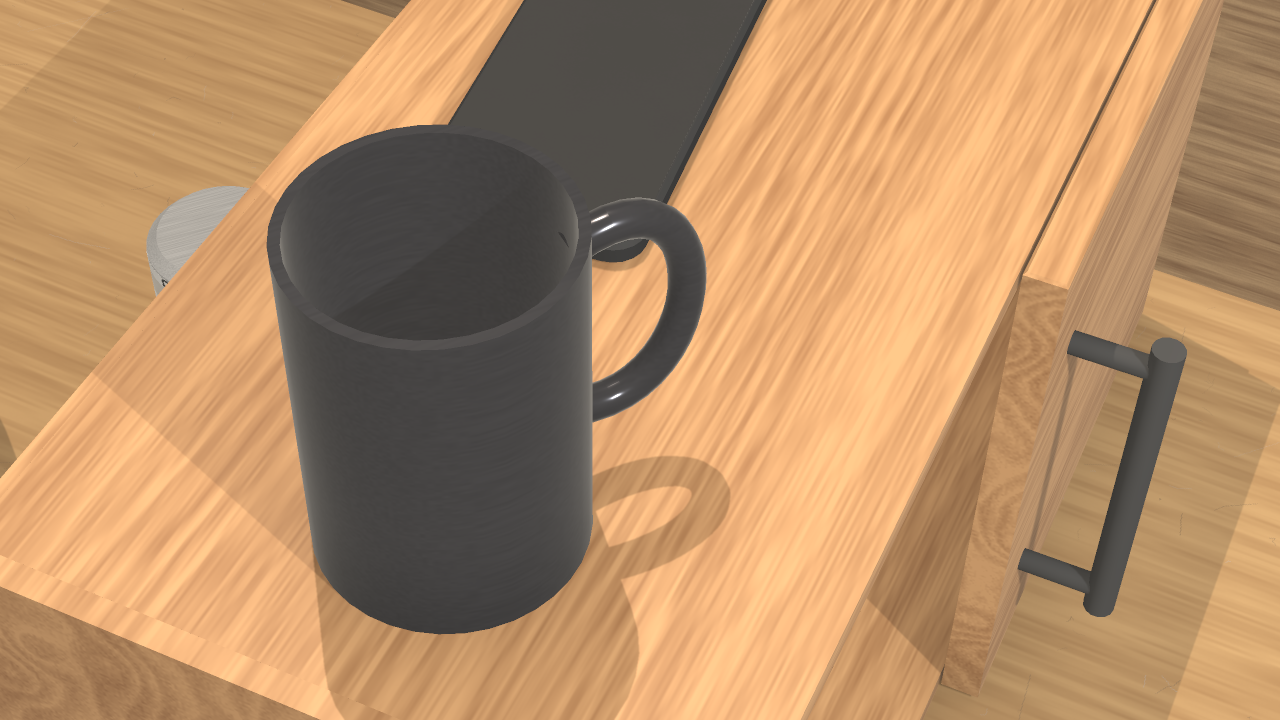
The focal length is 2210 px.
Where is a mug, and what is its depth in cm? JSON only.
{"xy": [464, 423], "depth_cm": 50.0}
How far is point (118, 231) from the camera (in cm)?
96.2
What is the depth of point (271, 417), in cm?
60.6
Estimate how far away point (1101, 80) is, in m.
0.71
